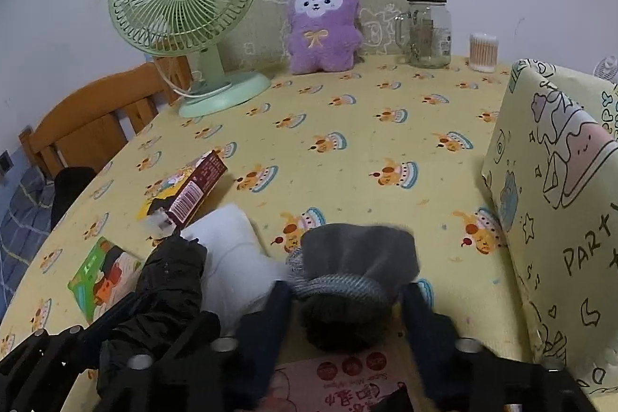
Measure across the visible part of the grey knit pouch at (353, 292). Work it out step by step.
True size ≈ 5.6 cm
Edges: (353, 224), (353, 351)
Apparent size = 351 − 224 = 127 px
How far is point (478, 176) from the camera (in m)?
0.212
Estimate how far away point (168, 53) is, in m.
0.302
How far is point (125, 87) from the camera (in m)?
0.540
